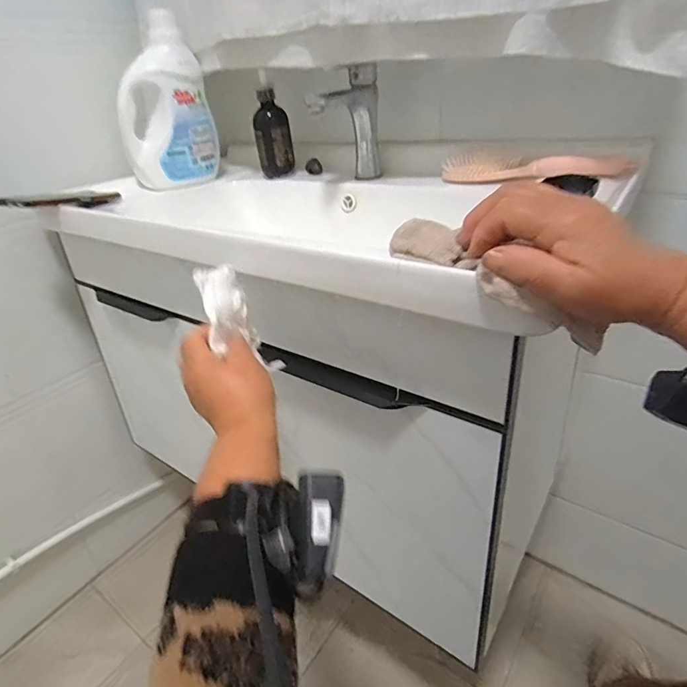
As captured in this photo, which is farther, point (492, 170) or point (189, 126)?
point (189, 126)

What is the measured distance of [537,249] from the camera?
0.278m

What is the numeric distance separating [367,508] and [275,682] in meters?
0.324

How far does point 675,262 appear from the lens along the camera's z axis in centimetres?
26.8

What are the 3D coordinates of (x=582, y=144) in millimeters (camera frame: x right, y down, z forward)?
(337, -283, 642)

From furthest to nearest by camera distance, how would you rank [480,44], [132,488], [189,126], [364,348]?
[132,488] → [189,126] → [480,44] → [364,348]

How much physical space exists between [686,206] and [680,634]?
0.775 meters

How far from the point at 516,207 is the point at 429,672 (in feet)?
2.800

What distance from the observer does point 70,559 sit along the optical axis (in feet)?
3.224

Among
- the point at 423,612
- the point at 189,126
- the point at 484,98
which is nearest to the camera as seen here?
the point at 423,612

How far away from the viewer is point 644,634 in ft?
2.946

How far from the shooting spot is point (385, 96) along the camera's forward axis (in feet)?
2.450

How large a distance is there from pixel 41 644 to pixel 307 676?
1.757 feet

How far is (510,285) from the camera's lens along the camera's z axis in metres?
0.287

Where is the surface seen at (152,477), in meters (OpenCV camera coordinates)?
(-0.459, 0.320, 1.085)

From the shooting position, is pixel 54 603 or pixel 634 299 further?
pixel 54 603

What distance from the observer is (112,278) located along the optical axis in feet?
2.336

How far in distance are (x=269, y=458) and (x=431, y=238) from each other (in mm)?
206

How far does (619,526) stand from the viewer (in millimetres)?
883

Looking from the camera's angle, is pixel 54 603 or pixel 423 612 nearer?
pixel 423 612

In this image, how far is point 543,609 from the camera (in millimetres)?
911

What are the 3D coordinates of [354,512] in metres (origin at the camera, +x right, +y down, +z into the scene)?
(0.013, 0.212, 0.587)

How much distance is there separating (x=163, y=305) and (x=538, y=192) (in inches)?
20.35
